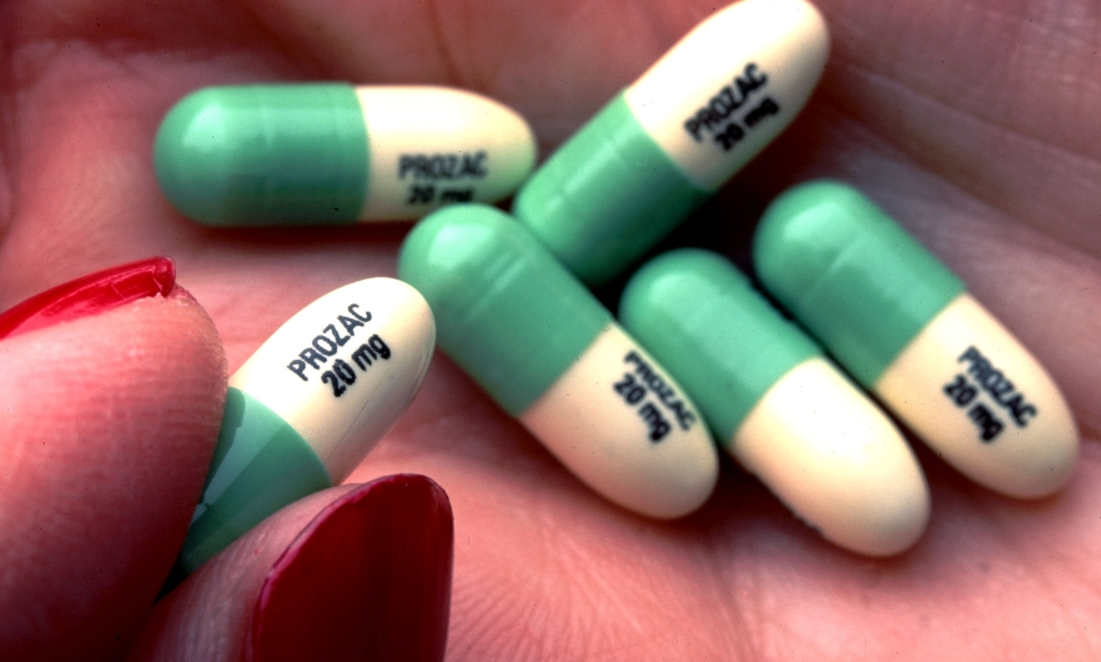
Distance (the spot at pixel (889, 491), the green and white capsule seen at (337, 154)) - 1 inch
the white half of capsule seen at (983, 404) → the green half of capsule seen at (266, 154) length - 1 inch
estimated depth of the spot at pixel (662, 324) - 2 inches
